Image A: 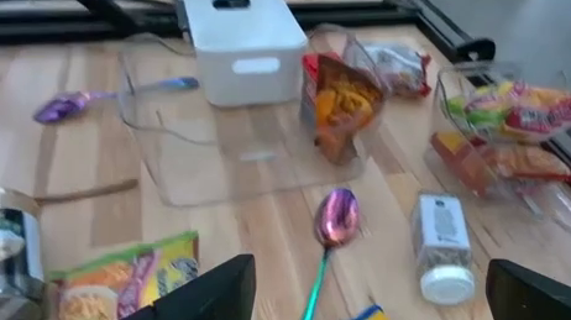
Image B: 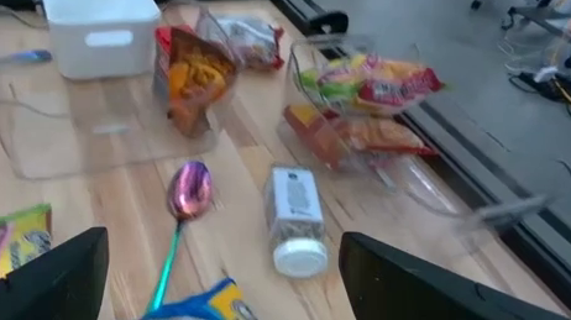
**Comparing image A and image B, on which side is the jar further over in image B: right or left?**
left

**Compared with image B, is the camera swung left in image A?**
yes

